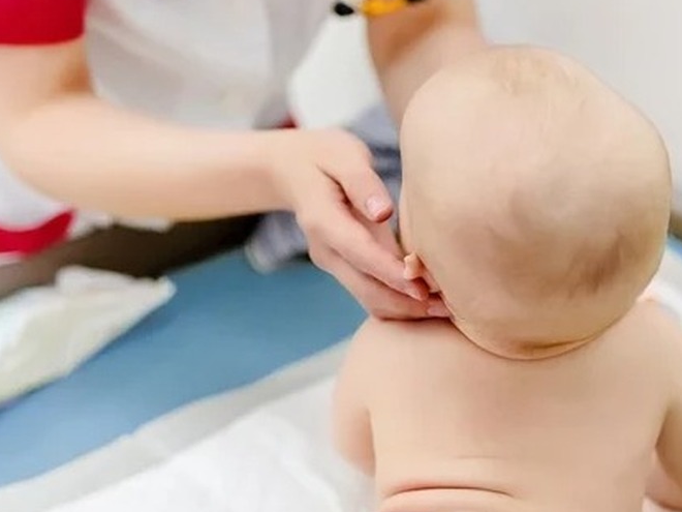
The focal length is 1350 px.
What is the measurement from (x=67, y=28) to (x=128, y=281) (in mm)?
235

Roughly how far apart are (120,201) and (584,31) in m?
0.56

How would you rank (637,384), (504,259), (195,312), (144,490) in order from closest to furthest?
1. (504,259)
2. (637,384)
3. (144,490)
4. (195,312)

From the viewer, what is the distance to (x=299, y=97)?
1.50m

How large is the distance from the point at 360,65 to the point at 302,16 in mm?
505

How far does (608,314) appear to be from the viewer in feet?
2.02

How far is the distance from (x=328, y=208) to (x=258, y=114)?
1.13ft

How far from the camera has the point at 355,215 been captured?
0.74m

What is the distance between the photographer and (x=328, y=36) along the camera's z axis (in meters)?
1.53

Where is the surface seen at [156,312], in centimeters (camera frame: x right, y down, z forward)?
(-14, 4, 102)

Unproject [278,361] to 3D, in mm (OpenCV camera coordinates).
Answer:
(-45, 76, 974)

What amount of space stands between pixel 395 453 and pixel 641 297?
160 mm

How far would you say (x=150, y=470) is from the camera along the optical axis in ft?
2.87

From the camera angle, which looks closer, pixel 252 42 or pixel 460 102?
pixel 460 102

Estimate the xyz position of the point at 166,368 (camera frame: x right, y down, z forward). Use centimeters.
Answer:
(-12, 8, 97)

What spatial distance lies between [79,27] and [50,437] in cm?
27

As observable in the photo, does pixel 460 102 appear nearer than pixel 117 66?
Yes

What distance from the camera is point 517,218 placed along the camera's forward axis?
58 cm

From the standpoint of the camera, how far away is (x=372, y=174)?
731mm

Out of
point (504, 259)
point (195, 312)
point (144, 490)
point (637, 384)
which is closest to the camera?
point (504, 259)

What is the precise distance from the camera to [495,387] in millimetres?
676

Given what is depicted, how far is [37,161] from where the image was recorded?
2.81 feet
